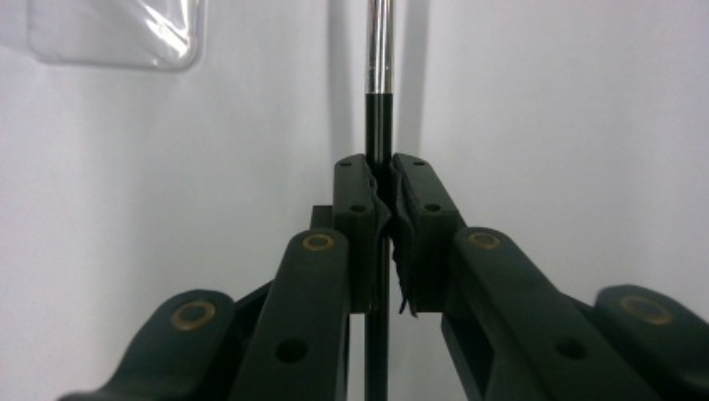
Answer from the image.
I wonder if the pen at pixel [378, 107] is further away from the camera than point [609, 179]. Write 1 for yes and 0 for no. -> 0
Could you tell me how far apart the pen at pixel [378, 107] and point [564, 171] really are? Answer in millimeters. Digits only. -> 81
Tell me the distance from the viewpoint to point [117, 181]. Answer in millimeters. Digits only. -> 131
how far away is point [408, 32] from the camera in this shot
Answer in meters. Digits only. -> 0.130
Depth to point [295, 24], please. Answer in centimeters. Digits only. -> 12.9
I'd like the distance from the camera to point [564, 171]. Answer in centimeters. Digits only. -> 13.4
